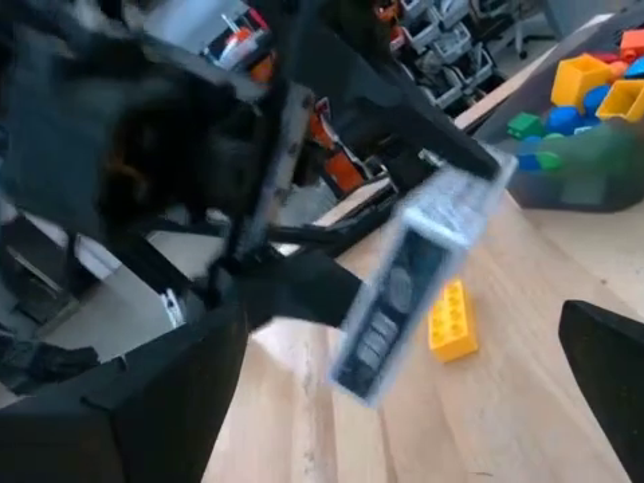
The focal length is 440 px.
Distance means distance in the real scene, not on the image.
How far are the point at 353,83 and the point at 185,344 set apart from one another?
0.337ft

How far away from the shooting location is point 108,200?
147 millimetres

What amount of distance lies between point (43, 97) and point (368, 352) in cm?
11.7

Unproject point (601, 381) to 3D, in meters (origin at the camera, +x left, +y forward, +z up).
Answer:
(-0.058, 0.086, -0.029)

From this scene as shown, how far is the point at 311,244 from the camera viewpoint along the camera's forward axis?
1.985ft

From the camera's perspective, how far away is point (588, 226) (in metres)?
0.336

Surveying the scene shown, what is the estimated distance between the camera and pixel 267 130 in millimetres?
177

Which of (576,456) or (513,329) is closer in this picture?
(576,456)

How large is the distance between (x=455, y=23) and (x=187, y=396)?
2133 millimetres

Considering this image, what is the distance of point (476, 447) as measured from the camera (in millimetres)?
261

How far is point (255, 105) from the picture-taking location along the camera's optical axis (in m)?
0.174

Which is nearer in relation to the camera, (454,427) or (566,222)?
(454,427)

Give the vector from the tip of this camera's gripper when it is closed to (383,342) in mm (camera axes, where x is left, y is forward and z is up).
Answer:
(3, 13, -9)

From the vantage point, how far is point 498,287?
354 millimetres

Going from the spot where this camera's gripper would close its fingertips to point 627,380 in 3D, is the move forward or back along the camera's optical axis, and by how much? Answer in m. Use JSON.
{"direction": "back", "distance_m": 0.030}

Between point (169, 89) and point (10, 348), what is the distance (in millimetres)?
630

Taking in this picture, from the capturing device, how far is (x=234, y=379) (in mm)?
101

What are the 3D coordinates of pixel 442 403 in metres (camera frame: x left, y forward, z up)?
(-0.086, 0.305, -0.116)

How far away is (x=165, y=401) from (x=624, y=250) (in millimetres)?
328

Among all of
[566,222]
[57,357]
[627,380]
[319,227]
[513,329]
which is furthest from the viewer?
[57,357]

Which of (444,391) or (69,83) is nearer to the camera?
(69,83)

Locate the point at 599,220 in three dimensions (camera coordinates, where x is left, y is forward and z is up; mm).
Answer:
(-223, 331, 17)

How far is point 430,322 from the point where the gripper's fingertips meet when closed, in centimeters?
25.1

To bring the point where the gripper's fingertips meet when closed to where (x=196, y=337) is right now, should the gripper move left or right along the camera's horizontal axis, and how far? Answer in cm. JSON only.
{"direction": "left", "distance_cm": 4.4}

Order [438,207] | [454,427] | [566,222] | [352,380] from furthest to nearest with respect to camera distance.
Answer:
[566,222]
[454,427]
[352,380]
[438,207]

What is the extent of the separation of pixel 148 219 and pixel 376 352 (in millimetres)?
101

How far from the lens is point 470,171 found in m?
0.143
